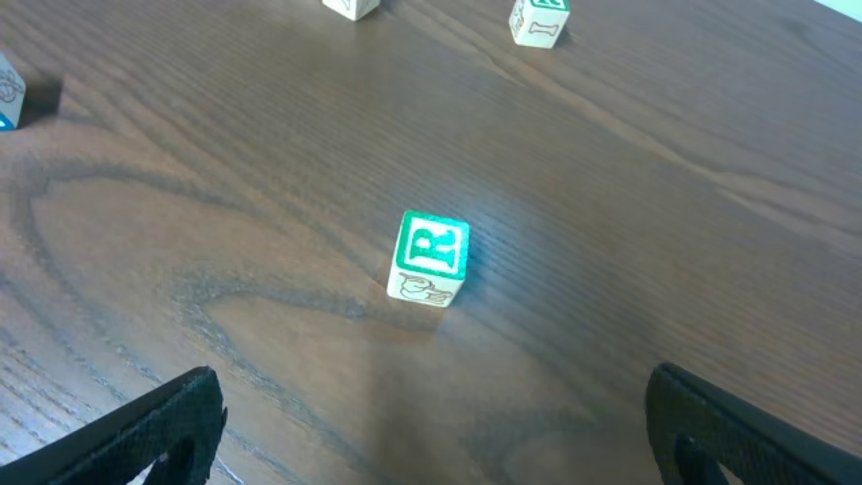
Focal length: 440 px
(1) Width across the block at [433, 244], please.
Solution: Approx. 1.2 inches.
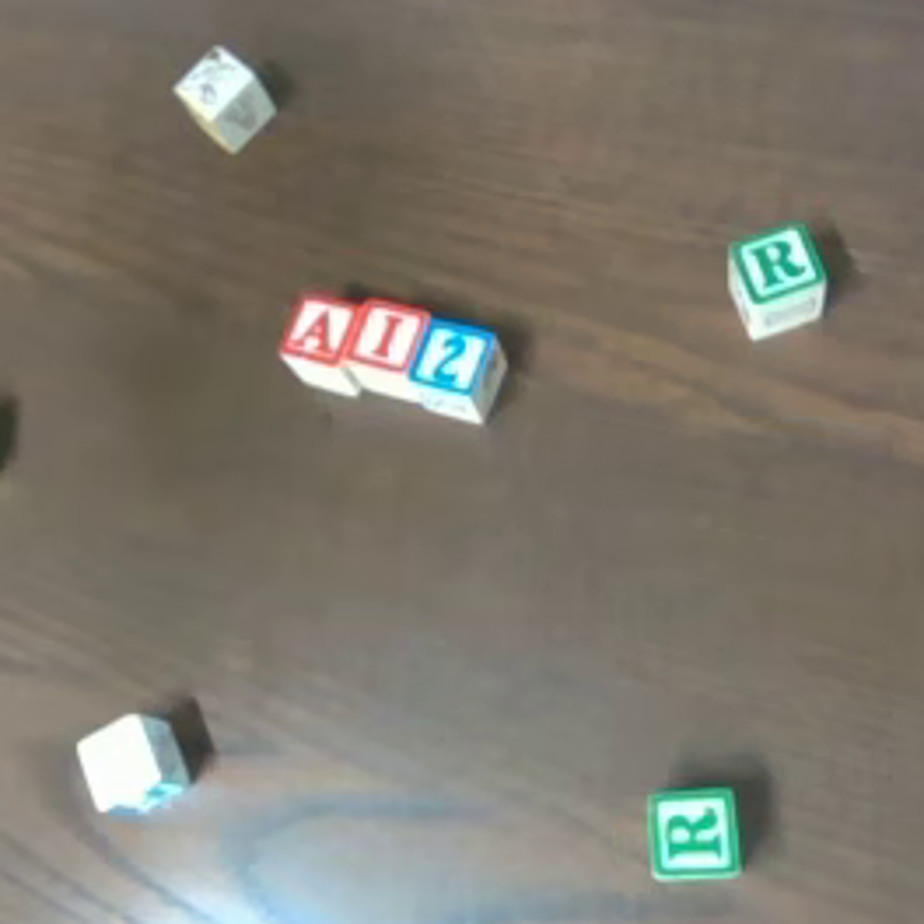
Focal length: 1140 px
(2) Width across the plain white cube at [131, 754], please.
Solution: Approx. 1.5 inches.
